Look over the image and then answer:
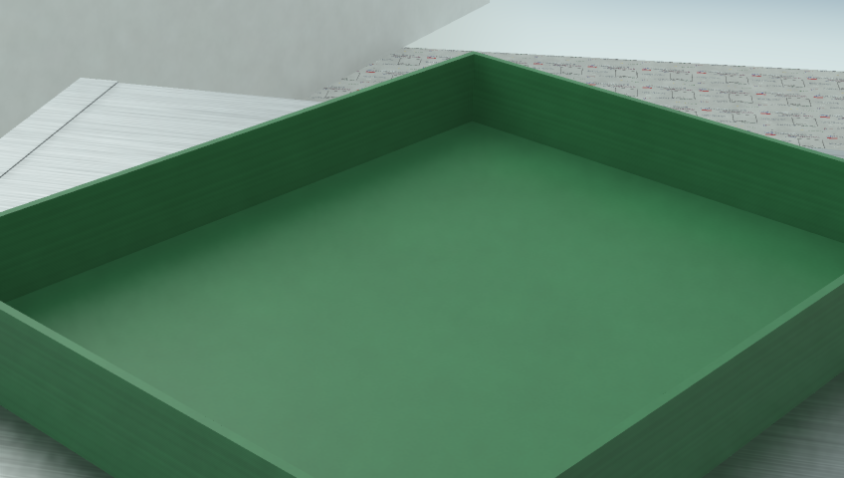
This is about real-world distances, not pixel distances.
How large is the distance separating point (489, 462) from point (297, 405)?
50 mm

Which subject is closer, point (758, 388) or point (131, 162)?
point (758, 388)

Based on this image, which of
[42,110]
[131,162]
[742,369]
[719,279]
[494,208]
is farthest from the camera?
[42,110]

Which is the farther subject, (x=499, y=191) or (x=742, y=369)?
(x=499, y=191)

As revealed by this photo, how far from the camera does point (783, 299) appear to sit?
40.9 centimetres

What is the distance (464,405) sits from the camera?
356mm

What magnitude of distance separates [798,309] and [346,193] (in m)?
0.165

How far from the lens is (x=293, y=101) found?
55.3 centimetres

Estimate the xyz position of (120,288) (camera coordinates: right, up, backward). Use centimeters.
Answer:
(-8.2, -1.3, -40.8)

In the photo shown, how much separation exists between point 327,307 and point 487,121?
5.70 inches

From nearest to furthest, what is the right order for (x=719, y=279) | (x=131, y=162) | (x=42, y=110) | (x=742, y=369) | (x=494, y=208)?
(x=742, y=369) → (x=719, y=279) → (x=494, y=208) → (x=131, y=162) → (x=42, y=110)

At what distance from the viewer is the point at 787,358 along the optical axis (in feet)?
1.154

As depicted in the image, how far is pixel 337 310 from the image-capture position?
39.9 centimetres

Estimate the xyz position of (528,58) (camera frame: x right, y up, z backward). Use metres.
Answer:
(0.360, 0.608, -5.063)

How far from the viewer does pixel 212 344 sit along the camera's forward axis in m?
0.381

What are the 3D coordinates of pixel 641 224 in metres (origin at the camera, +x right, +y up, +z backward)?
(0.066, 0.004, -0.451)

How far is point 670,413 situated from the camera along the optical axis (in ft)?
1.032

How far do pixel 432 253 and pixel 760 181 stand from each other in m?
0.105

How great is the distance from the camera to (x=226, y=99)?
0.553 metres

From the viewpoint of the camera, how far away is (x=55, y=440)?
345 millimetres

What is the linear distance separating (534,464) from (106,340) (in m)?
0.118

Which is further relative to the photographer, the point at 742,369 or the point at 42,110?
the point at 42,110

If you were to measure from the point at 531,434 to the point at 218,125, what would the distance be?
0.224 m
